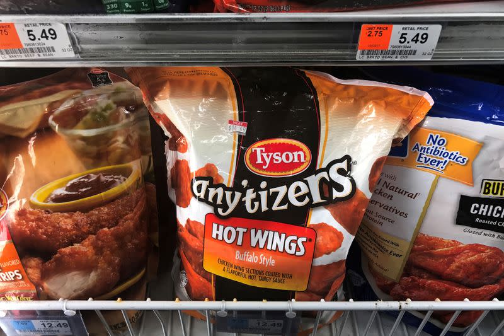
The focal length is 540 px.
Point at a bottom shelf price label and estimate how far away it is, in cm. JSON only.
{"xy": [258, 323], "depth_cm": 55.1}
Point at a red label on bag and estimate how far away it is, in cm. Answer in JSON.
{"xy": [258, 251], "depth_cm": 56.3}
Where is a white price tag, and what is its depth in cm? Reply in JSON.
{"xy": [397, 42], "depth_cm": 45.5}
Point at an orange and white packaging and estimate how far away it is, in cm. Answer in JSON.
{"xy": [271, 173], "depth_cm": 54.9}
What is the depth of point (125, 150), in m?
0.579
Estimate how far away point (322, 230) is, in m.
0.557
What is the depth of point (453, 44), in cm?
45.5
